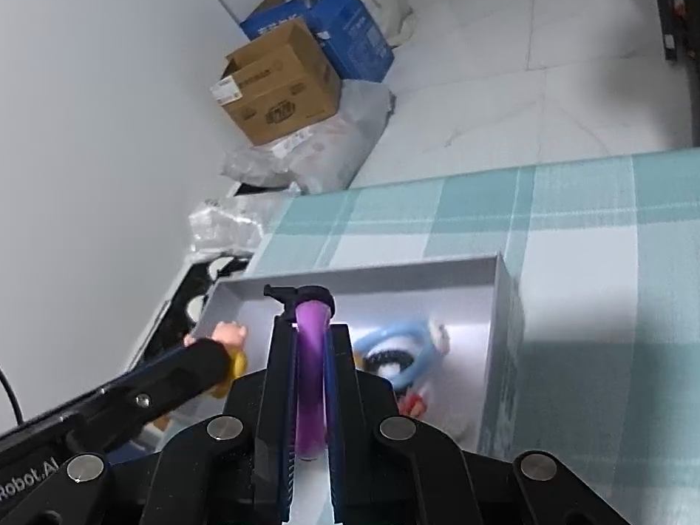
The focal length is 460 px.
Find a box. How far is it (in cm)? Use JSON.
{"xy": [276, 86], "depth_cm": 107.2}
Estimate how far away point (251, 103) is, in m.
1.11
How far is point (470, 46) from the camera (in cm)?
122.6
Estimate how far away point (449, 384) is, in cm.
21.8
